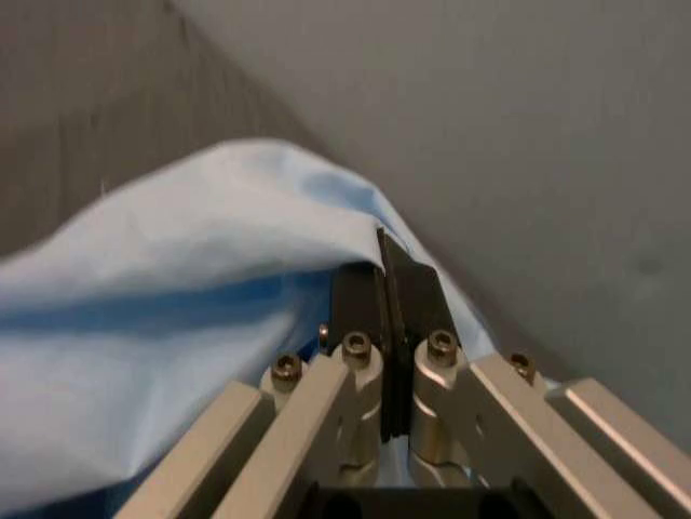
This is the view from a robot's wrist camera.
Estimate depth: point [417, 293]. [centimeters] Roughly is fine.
Around 12 centimeters
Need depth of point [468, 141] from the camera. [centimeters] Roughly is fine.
Around 42 centimeters
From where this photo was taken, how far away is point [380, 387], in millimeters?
Around 93 millimeters
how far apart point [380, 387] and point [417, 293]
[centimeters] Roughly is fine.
Around 3 centimeters
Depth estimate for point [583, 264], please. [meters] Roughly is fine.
Around 0.40 meters
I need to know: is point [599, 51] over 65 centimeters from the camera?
No
